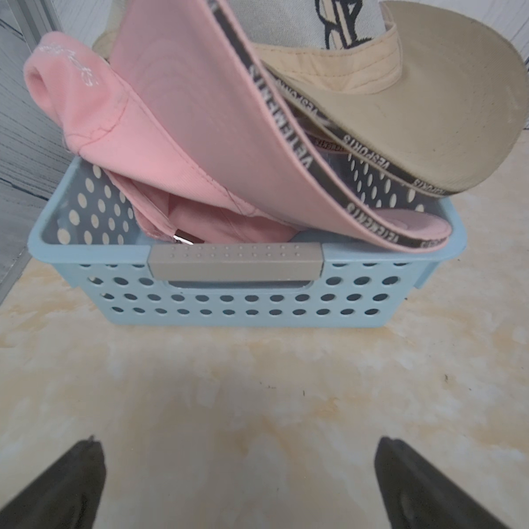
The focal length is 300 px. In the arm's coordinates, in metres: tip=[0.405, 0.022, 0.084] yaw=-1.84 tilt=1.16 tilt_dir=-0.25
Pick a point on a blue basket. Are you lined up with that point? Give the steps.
Blue basket: pixel (255, 302)
Spot straight below the gripper: (236, 483)
Gap right in the picture ~ 0.013 m
Gap up in the picture ~ 0.079 m
Picture right, in the arm's axes = (cos(yaw), sin(yaw)) = (cos(-1.84), sin(-1.84)) = (-0.266, -0.964)
Picture up, in the arm's axes = (-sin(yaw), cos(yaw)) = (0.964, -0.266)
Move = gap right * picture right + gap up * picture up = 0.013 * (-0.266, -0.964) + 0.079 * (0.964, -0.266) = (0.073, -0.034) m
New position = tip + move = (0.405, 0.022) + (0.073, -0.034) = (0.478, -0.012) m
Length of the move = sqrt(0.073**2 + (-0.034)**2) = 0.081 m
Lined up (within 0.02 m)? 0.081 >= 0.02, so no
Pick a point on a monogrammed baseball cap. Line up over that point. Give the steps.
Monogrammed baseball cap: pixel (438, 114)
Spot straight below the gripper: (236, 483)
Gap right in the picture ~ 0.116 m
Gap up in the picture ~ 0.150 m
Picture right, in the arm's axes = (cos(yaw), sin(yaw)) = (cos(-1.84), sin(-1.84)) = (-0.266, -0.964)
Picture up, in the arm's axes = (-sin(yaw), cos(yaw)) = (0.964, -0.266)
Move = gap right * picture right + gap up * picture up = 0.116 * (-0.266, -0.964) + 0.150 * (0.964, -0.266) = (0.114, -0.152) m
New position = tip + move = (0.405, 0.022) + (0.114, -0.152) = (0.519, -0.130) m
Length of the move = sqrt(0.114**2 + (-0.152)**2) = 0.190 m
Already lined up (within 0.02 m)? 0.190 >= 0.02, so no
